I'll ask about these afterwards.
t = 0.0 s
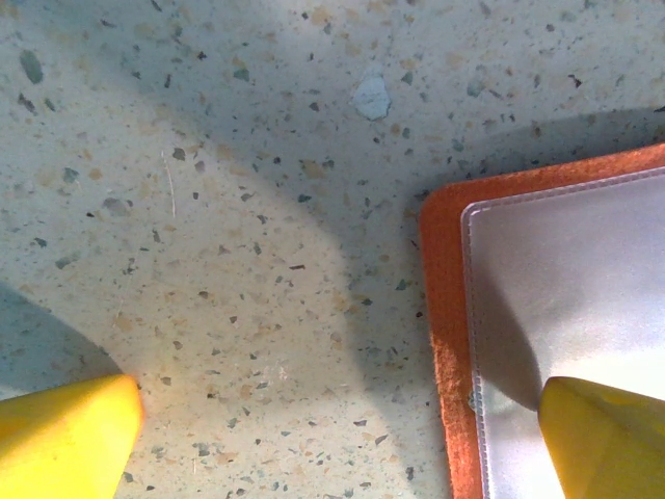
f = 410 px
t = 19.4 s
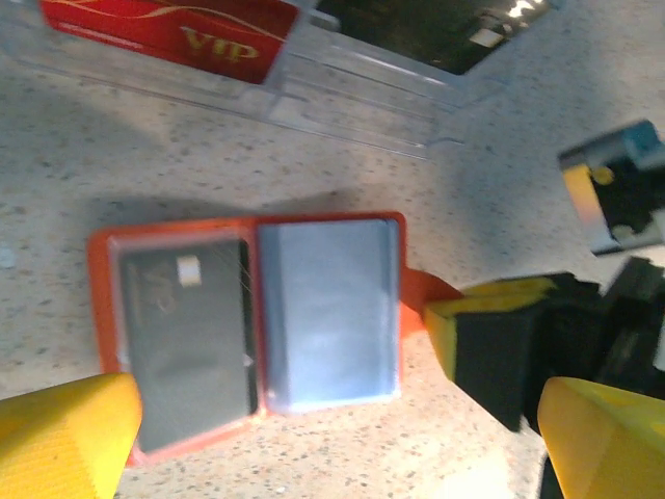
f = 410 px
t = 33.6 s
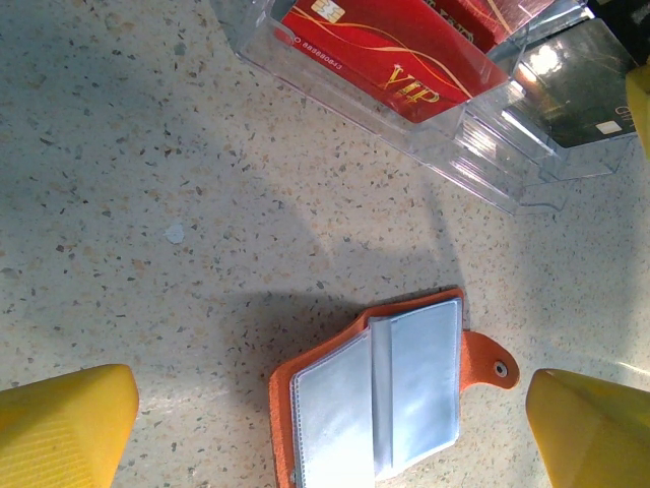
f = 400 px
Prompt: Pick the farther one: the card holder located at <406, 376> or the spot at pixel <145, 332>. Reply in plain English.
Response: In this photo, of the card holder located at <406, 376> and the spot at pixel <145, 332>, the more distant one is the card holder located at <406, 376>.

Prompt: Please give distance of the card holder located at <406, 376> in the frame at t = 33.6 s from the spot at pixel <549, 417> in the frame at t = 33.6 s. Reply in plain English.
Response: The distance from the card holder located at <406, 376> in the frame at t = 33.6 s to the spot at pixel <549, 417> in the frame at t = 33.6 s is 0.137 m.

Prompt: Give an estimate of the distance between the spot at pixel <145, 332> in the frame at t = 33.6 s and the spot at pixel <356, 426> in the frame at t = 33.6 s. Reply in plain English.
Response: The actual distance between the spot at pixel <145, 332> in the frame at t = 33.6 s and the spot at pixel <356, 426> in the frame at t = 33.6 s is close to 0.106 m.

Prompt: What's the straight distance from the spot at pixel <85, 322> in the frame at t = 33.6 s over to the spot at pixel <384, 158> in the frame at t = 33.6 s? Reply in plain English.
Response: The 3D distance between the spot at pixel <85, 322> in the frame at t = 33.6 s and the spot at pixel <384, 158> in the frame at t = 33.6 s comes to 0.152 m.

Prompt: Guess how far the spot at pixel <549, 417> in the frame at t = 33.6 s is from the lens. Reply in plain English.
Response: The spot at pixel <549, 417> in the frame at t = 33.6 s is at a depth of 0.085 m.

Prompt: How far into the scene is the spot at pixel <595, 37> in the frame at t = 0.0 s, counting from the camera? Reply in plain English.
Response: The camera depth at the spot at pixel <595, 37> in the frame at t = 0.0 s is 0.082 m.

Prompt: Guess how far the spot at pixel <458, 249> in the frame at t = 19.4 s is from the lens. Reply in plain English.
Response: Seen from the camera, the spot at pixel <458, 249> in the frame at t = 19.4 s lies at a depth of 0.250 m.

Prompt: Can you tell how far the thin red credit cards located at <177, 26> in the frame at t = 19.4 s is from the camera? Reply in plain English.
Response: The depth of the thin red credit cards located at <177, 26> in the frame at t = 19.4 s is 0.152 m.

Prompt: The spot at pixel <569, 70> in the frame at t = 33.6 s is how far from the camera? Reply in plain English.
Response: The range from the camera to the spot at pixel <569, 70> in the frame at t = 33.6 s is 0.174 m.

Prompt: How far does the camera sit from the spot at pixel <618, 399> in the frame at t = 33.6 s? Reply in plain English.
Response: The spot at pixel <618, 399> in the frame at t = 33.6 s lies at roughly 0.073 m from the camera.

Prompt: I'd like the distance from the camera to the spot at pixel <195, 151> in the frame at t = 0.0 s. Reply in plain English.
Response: The camera sees the spot at pixel <195, 151> in the frame at t = 0.0 s at a depth of 0.080 m.

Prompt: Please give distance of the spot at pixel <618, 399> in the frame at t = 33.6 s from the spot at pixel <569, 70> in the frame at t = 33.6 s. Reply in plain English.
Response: Measured in 3D, the distance from the spot at pixel <618, 399> in the frame at t = 33.6 s to the spot at pixel <569, 70> in the frame at t = 33.6 s is 0.156 m.

